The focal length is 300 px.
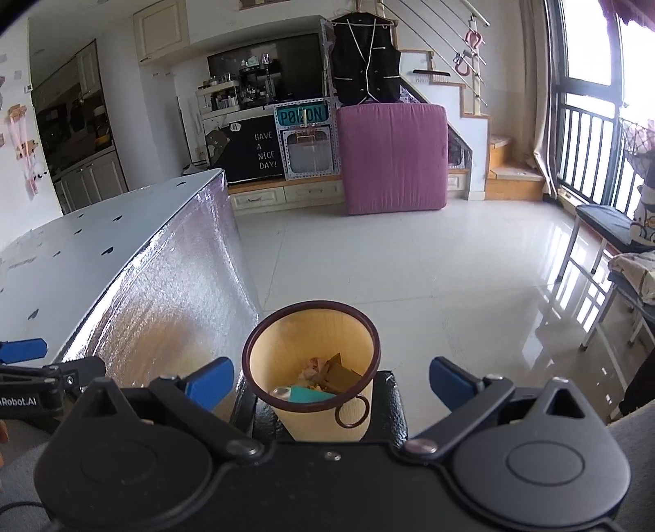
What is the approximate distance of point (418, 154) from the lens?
182.9cm

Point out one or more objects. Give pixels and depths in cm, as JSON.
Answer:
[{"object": "purple square cushion", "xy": [394, 158], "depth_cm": 185.0}, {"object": "glossy white tiled floor", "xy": [409, 262], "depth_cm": 160.7}]

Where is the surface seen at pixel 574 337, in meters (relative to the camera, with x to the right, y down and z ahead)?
(1.059, 0.237, 1.028)

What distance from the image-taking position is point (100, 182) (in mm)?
2076

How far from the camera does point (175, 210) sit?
500 mm

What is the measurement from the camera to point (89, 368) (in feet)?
0.480

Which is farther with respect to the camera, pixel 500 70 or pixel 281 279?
pixel 500 70

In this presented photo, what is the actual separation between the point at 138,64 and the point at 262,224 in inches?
66.87

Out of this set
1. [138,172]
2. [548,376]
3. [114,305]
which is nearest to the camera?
[114,305]

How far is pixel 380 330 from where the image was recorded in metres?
1.240

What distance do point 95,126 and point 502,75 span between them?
370.2cm

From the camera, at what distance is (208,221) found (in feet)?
2.004

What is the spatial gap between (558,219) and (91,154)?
4.075 m

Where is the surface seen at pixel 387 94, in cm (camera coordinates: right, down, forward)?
(34.7, -125.8, 172.4)

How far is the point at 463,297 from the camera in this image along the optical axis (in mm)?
1339

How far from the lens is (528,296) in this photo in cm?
128.0

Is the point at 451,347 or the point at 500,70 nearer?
the point at 451,347

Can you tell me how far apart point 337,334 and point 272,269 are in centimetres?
111.1
